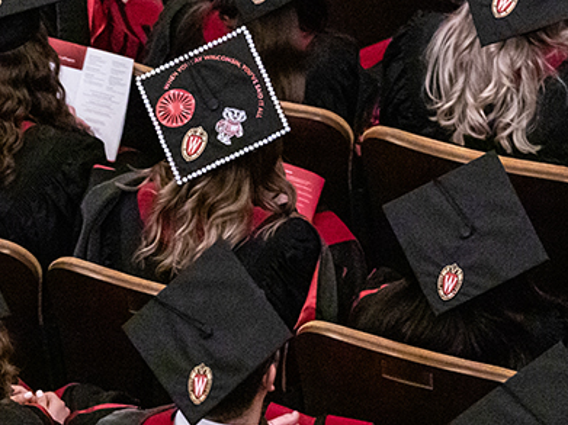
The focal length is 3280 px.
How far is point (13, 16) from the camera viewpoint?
821 centimetres

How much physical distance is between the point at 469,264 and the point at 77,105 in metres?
1.96

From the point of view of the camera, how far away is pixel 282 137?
7.70m

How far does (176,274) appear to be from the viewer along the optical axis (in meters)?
7.35

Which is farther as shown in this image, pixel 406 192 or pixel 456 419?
pixel 406 192

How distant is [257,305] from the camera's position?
22.1ft

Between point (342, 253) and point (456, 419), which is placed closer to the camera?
point (456, 419)

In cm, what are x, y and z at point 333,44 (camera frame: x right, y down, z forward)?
(13, -45, 882)

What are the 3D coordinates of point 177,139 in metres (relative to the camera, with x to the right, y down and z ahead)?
(-0.25, -0.17, 7.58)

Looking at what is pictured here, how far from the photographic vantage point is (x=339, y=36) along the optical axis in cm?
891

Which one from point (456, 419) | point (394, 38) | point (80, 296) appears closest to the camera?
point (456, 419)

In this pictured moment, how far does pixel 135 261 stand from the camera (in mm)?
7802

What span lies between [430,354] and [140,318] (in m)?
0.61

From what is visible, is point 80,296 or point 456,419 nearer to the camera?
point 456,419

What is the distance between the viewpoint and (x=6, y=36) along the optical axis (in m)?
8.23

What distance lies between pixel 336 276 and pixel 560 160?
741 mm

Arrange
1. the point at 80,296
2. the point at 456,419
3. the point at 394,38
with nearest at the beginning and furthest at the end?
the point at 456,419, the point at 80,296, the point at 394,38

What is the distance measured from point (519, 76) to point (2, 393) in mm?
1934

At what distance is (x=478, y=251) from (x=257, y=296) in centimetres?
59

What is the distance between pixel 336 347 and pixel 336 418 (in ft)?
1.26

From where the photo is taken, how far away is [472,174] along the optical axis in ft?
24.0

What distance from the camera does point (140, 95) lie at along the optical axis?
8711 mm

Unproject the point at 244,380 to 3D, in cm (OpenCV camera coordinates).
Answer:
(-8, 33, 646)
